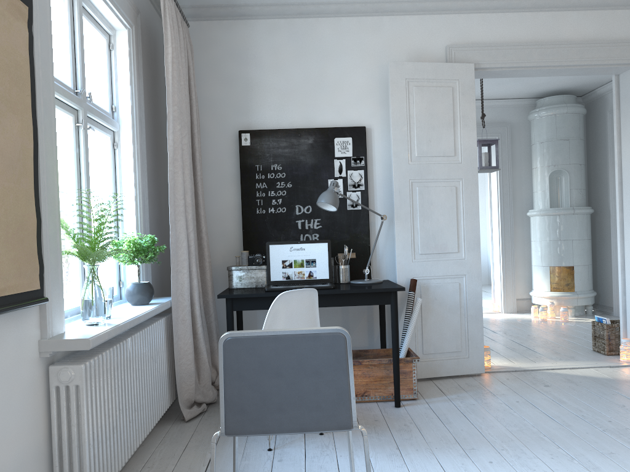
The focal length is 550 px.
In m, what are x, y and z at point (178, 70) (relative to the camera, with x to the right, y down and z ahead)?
(-0.85, -1.10, 3.42)

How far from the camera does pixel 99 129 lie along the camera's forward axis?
2.96 m

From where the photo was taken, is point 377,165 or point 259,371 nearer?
point 259,371

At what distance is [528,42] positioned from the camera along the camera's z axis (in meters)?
4.16

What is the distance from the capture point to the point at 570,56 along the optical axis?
4136 mm

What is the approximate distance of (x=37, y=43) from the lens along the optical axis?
6.62 feet

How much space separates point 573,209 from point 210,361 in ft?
16.2

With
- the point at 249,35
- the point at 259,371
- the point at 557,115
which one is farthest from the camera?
the point at 557,115

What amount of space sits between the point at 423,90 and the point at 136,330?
8.65ft

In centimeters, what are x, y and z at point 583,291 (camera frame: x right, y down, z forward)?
(327, 55, 665)

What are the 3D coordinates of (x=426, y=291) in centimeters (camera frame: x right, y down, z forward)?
(82, 34, 402)

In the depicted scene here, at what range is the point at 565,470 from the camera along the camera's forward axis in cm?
244

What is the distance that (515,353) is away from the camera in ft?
15.9

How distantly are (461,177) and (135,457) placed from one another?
286 cm

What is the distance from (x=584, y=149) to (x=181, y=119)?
545cm

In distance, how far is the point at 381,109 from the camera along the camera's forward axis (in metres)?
4.14

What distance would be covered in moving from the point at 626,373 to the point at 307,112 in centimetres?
305

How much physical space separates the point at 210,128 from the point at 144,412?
2.19m

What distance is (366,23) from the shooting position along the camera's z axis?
162 inches

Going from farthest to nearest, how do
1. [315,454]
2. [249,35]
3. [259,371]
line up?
[249,35] > [315,454] > [259,371]

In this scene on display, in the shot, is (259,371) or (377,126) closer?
(259,371)

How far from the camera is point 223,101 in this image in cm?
410
